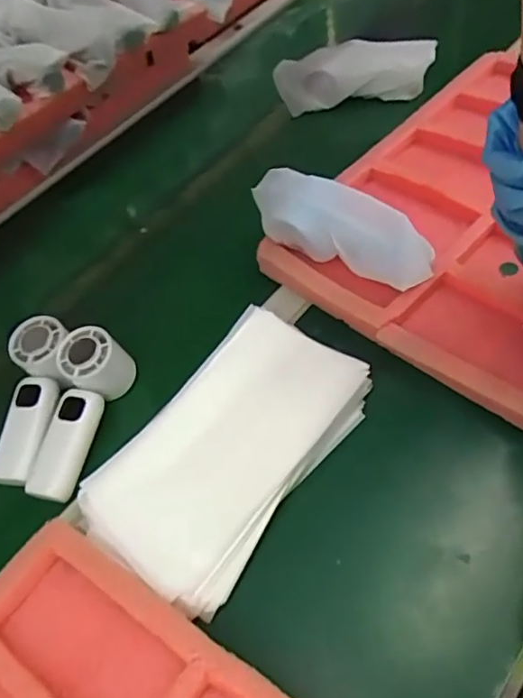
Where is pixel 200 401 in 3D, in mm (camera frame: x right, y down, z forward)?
(-49, 44, 444)

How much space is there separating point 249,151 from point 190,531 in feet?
1.777

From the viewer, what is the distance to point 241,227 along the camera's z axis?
64.3 cm

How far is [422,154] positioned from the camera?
0.617 metres

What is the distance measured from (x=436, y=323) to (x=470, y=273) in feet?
0.216

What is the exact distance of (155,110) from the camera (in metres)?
0.831

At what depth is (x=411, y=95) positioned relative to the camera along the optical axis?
2.356 feet

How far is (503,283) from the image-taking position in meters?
0.496

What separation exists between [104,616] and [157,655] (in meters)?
0.051

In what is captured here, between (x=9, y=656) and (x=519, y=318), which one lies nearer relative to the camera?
(x=9, y=656)

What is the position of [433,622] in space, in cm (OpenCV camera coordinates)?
(14.9, 23.8, 45.7)

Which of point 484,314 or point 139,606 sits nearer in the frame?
point 139,606

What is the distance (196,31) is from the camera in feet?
2.756

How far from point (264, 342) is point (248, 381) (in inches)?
1.75

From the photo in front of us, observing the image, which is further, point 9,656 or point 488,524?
point 488,524

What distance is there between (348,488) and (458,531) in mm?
107

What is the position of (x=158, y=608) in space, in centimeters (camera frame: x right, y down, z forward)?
(-7.1, 17.9, 36.9)

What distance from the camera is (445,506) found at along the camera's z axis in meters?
0.486

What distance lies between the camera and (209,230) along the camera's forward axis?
25.36 inches

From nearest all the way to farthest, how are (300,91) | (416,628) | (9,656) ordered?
(9,656) < (416,628) < (300,91)

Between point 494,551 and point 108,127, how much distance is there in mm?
738

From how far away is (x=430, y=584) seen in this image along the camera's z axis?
47.0 cm

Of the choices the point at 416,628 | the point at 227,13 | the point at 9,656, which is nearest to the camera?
the point at 9,656
